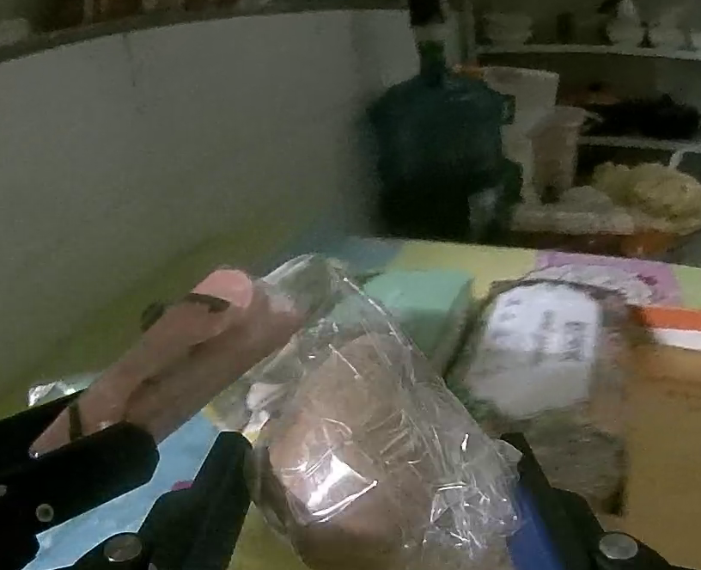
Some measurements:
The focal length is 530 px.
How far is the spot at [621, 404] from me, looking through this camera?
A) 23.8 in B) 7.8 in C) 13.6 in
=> B) 7.8 in
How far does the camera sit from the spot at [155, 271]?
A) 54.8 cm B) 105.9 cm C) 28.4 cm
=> A) 54.8 cm
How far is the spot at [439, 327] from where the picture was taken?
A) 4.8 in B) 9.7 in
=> B) 9.7 in
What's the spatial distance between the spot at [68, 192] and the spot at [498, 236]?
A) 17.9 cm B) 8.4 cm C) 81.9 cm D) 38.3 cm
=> C) 81.9 cm
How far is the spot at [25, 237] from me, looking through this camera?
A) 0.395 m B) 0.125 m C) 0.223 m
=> A) 0.395 m
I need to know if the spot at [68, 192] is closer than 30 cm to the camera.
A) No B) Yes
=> A) No
